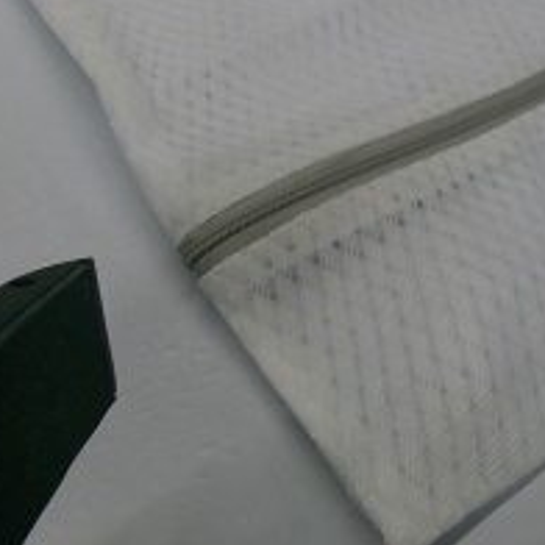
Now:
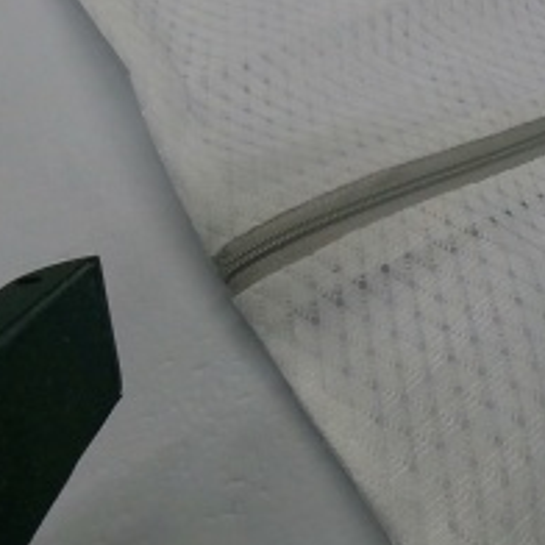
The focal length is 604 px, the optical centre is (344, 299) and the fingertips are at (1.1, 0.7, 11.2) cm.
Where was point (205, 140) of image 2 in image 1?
[168, 143]
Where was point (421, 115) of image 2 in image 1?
[372, 103]
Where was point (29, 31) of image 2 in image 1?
[9, 61]
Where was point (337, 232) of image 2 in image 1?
[290, 214]
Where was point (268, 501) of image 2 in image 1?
[236, 464]
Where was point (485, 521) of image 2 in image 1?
[431, 464]
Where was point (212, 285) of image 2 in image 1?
[181, 273]
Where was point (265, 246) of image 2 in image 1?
[223, 231]
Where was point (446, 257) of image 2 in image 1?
[394, 229]
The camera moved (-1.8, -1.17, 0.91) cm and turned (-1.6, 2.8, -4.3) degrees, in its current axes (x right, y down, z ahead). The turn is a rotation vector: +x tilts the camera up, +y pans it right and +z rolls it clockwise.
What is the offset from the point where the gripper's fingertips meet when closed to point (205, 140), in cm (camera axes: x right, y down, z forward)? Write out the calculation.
Match in image 1: (168, 143)
Lens distortion: small
Without the rotation = (168, 143) rotated by (1.6, -2.8, 4.3) degrees = (147, 108)
Parallax in x = 147 - 205 = -58 px
Pixels from centre = 147 - 344 = -197 px
Depth = (focal length * move right - pixels from centre * move ahead) / parallax = (604 * (-1.8) - (-197) * 0.91) / (-58) = (-1087.2 - (-179.27)) / (-58) = -907.93 / (-58) = 15.7 cm
Right of the camera = (x - centre x) * depth / focal length = (205 - 344) * 15.7 / 604 = -3.6 cm
Down from the camera = (y - centre y) * depth / focal length = (140 - 299) * 15.7 / 604 = -4.1 cm
From the fingertips = (right, down, depth) - fingertips = (-3.6, -4.1, 15.7) - (1.1, 0.7, 11.2) = (-4.7, -4.8, 4.5) cm
Is that point where the fingertips would close? no
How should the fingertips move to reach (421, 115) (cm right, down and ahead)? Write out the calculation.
Match in image 1: (372, 103)
Lens distortion: small
Without the rotation = (372, 103) rotated by (1.6, -2.8, 4.3) degrees = (358, 86)
Parallax in x = 358 - 421 = -63 px
Pixels from centre = 358 - 344 = 14 px
Depth = (focal length * move right - pixels from centre * move ahead) / parallax = (604 * (-1.8) - 14 * 0.91) / (-63) = (-1087.2 - 12.74) / (-63) = -1099.94 / (-63) = 17.5 cm
Right of the camera = (x - centre x) * depth / focal length = (421 - 344) * 17.5 / 604 = 2.2 cm
Down from the camera = (y - centre y) * depth / focal length = (115 - 299) * 17.5 / 604 = -5.3 cm
From the fingertips = (right, down, depth) - fingertips = (2.2, -5.3, 17.5) - (1.1, 0.7, 11.2) = (1.1, -6.0, 6.3) cm
Is that point where the fingertips would close? no
